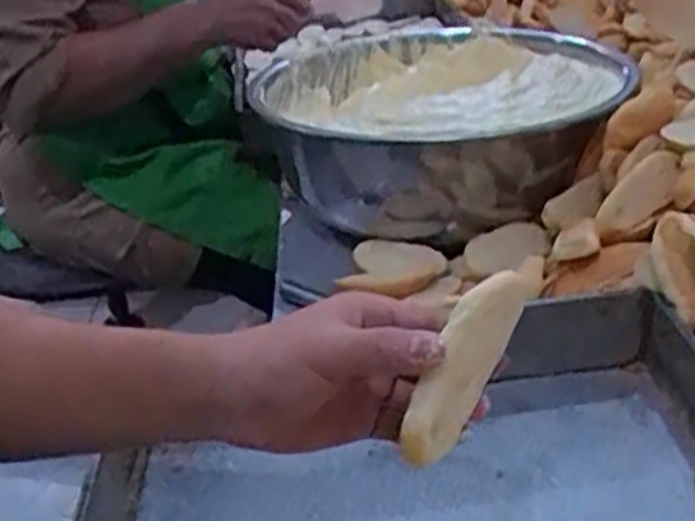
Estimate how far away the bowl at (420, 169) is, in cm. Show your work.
Edges: (246, 89), (634, 89)
True span ≈ 40.4 cm
Span in the image = 634 - 246 = 388 px
Focal length ≈ 880 px
Depth = focal length × true span / span in the image = 880 × 40.4 / 388 = 91.6 cm
